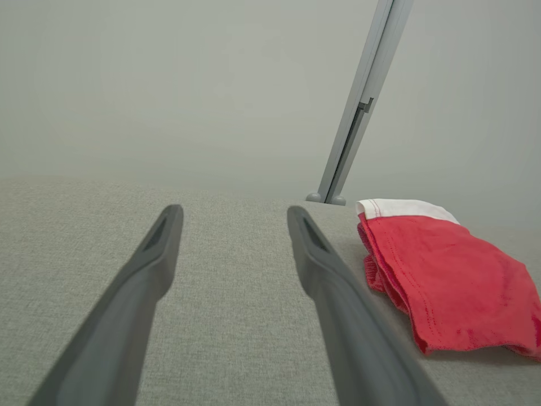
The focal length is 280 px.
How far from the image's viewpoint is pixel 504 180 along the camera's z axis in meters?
0.79

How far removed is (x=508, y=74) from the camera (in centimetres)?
64.4

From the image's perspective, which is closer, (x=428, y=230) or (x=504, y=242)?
(x=428, y=230)

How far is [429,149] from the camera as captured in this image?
28.64 inches

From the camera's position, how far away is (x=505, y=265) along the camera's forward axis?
28.2 centimetres

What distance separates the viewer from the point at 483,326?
8.98 inches

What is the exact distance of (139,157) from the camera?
664mm

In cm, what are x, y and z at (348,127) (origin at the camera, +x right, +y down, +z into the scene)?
(18.9, -18.5, 68.3)

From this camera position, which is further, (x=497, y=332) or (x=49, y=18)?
(x=49, y=18)

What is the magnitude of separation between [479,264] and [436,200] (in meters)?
0.58

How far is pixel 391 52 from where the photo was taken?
0.60 metres

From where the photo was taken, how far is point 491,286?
0.26 metres

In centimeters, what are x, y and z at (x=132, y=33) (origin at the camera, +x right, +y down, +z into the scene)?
(-28.5, -35.3, 53.0)

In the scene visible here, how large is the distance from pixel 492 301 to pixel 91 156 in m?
0.78

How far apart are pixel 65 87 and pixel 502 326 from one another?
0.81 m

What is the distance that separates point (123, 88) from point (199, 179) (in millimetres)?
276

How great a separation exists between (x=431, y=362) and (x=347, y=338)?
0.732 feet

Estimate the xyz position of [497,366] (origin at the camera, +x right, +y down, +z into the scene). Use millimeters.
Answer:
(189, 136, 239)

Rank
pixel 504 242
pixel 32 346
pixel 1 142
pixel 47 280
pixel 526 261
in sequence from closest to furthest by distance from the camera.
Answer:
pixel 32 346 < pixel 47 280 < pixel 526 261 < pixel 504 242 < pixel 1 142

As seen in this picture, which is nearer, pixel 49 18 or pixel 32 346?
pixel 32 346

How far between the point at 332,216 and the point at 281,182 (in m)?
0.33

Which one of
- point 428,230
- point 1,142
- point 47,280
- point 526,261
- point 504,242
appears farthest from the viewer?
point 1,142

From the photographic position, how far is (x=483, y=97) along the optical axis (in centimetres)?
67.0
